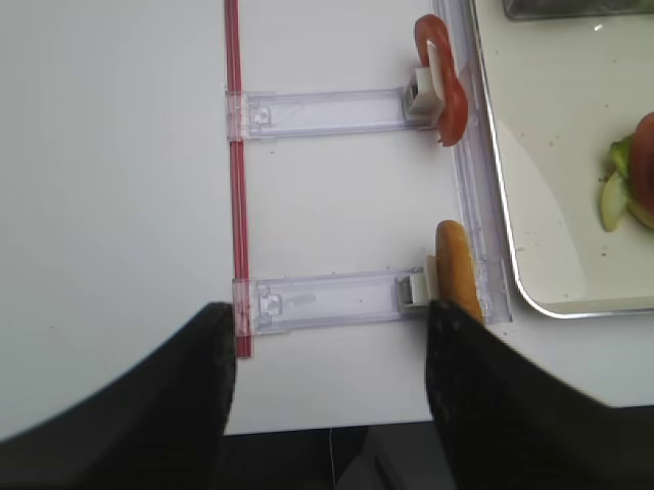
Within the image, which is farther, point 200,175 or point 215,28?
point 215,28

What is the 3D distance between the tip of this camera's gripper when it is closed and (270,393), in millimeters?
232

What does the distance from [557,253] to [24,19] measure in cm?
43.7

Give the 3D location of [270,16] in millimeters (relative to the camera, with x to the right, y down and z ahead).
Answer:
(-45, -161, 395)

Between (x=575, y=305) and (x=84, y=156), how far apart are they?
1.188 ft

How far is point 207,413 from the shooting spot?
0.10 metres

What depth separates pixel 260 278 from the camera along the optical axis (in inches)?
13.74

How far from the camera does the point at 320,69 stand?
15.19 inches

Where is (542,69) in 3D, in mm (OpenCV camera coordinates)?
(165, -117, 390)

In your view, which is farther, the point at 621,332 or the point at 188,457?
the point at 621,332

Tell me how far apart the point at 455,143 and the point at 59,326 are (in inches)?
11.57

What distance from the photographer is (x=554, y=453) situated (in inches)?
2.31

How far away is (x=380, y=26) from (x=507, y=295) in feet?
0.74

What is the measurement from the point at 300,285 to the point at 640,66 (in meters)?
0.31

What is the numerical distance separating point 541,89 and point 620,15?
96 mm

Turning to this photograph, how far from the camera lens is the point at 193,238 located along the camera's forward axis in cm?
35.4

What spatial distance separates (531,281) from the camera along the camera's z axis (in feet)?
1.16

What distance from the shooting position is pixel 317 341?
34.1cm

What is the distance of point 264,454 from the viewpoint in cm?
33.6

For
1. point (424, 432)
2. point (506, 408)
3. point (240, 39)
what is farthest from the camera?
point (240, 39)

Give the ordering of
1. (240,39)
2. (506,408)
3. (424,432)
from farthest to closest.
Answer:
(240,39), (424,432), (506,408)

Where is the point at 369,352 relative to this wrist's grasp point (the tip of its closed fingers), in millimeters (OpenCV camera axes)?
(27, 61, 219)

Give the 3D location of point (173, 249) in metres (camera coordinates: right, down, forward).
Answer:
(-0.109, 0.020, 0.352)

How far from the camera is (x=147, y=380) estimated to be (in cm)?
8.2

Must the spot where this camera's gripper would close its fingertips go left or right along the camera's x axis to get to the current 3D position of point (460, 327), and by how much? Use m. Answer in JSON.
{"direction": "right", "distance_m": 0.025}

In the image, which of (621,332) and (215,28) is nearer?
(621,332)

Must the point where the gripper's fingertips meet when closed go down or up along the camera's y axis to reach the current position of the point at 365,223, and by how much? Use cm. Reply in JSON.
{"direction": "up", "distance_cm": 2.7}
